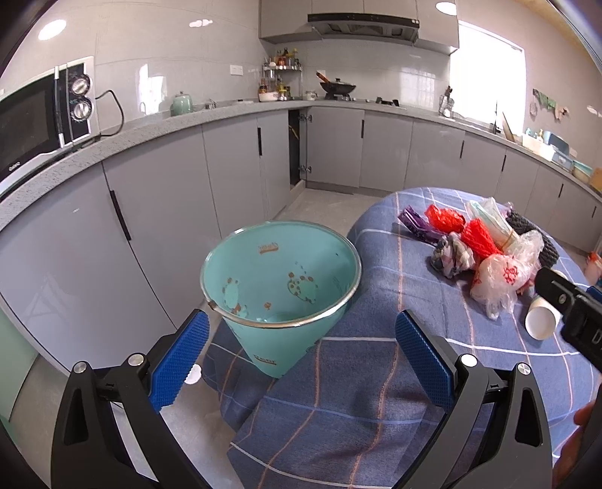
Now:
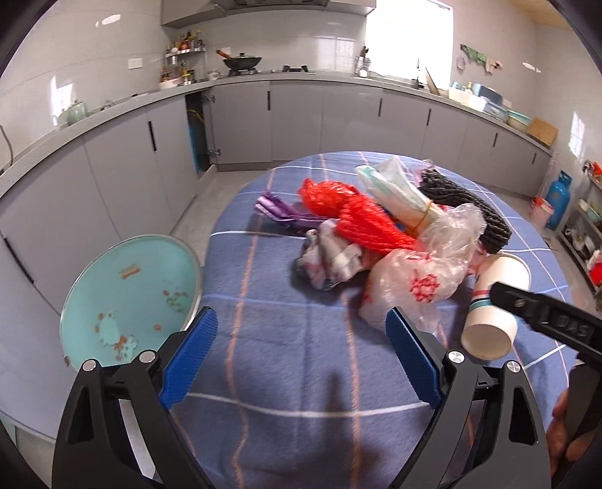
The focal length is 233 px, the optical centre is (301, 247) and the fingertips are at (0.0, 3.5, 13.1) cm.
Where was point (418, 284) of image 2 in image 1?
[508, 271]
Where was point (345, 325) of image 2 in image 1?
[461, 298]
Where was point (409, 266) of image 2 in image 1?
[503, 261]
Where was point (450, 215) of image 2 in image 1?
[524, 237]
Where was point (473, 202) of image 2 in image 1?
[537, 231]
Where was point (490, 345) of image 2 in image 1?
[542, 328]
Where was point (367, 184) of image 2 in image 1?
[475, 214]
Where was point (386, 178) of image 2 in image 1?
[487, 211]
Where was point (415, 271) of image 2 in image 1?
[507, 263]
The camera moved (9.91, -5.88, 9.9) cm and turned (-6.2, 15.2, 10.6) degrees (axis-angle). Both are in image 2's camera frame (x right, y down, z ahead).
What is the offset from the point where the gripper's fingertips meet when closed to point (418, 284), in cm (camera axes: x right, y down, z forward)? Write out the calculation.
In image 1: (508, 271)
Lens distortion: too large to triangulate
Depth ≈ 14.1 cm
Right of the camera ≈ 7.9 cm
Down from the camera ≈ 2.5 cm
From the fingertips = (right, down, depth) − fingertips = (7.9, 2.5, 14.1) − (0.0, 3.5, 13.1) = (7.9, -1.0, 1.0) cm
Between the fingers? no
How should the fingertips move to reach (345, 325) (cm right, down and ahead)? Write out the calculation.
In image 1: (461, 298)
Lens distortion: large, but it has little effect on this depth
With the camera's turn undone = (461, 298) rotated by (6.2, -15.2, -10.6) degrees = (385, 247)
Shift in y = 247 − 325 = -78 px
Pixels from centre = 247 − 247 = 0 px
Depth = (focal length × move down − pixels from centre × move ahead) / shift = (233 × (-5.88) − 0 × 9.9) / (-78) = (-1370.04 − 0) / (-78) = -1370.04 / (-78) = 17.6 cm
Right of the camera ≈ 3.5 cm
Down from the camera ≈ 6.2 cm
From the fingertips = (right, down, depth) − fingertips = (3.5, 6.2, 17.6) − (0.0, 3.5, 13.1) = (3.5, 2.7, 4.5) cm
Between the fingers? no
